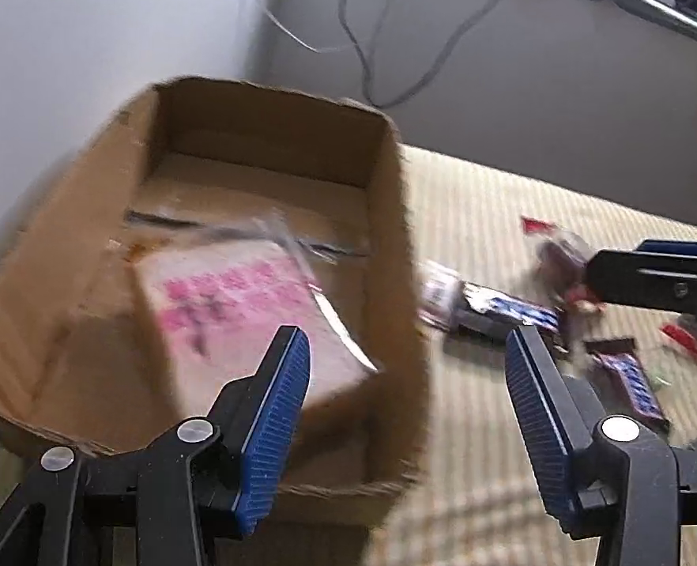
Input: Point (31, 210) from point (92, 131), distance? Answer in inches.
Output: Roughly 3.1 inches
Input: How far does the camera sit from point (92, 131)? Answer in inches.
Output: Roughly 11.6 inches
Input: Distance, point (27, 447) to point (110, 232)? Answer in inches.
Output: Roughly 5.7 inches
Input: What's the depth to point (15, 307)? Answer in inches.
Output: Roughly 6.7 inches
